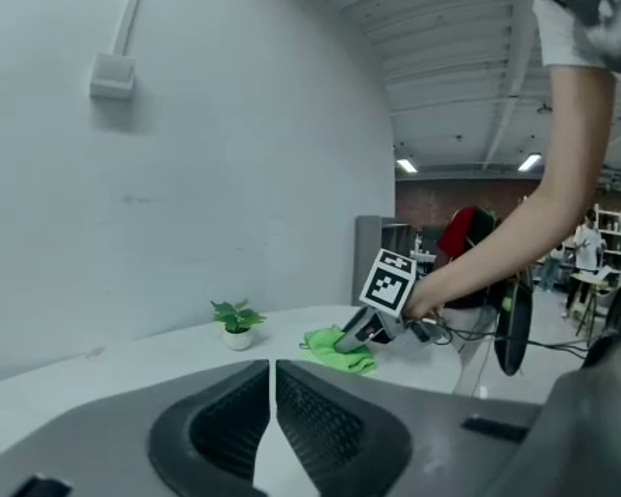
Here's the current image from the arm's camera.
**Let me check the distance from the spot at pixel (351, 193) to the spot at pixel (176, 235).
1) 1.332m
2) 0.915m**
2

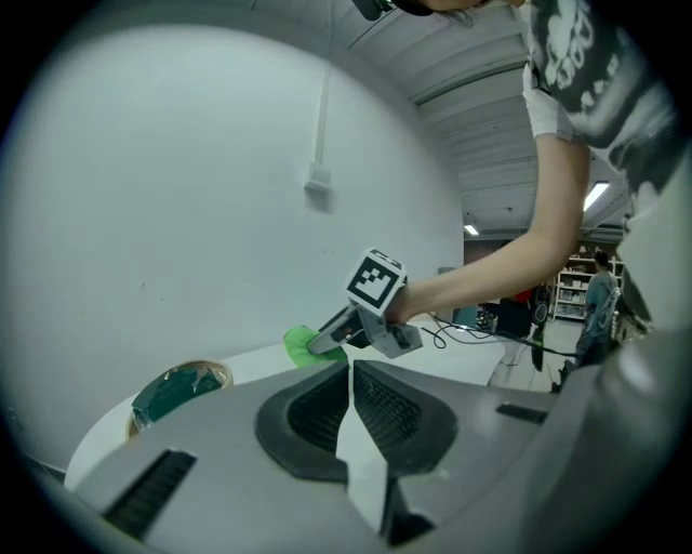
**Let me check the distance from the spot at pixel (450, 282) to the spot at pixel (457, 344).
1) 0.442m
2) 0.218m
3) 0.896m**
1

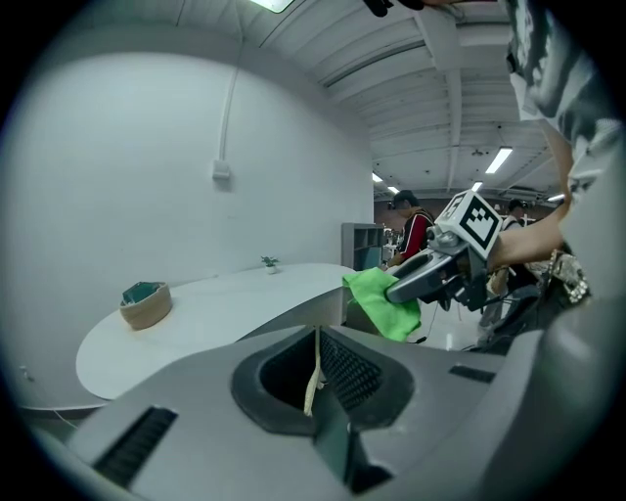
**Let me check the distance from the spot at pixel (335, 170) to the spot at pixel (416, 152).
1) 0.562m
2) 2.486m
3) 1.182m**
2

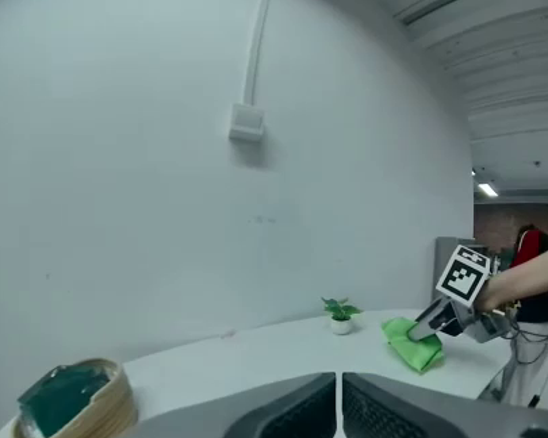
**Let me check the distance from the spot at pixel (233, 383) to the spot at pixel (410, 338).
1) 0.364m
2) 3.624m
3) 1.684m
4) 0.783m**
1

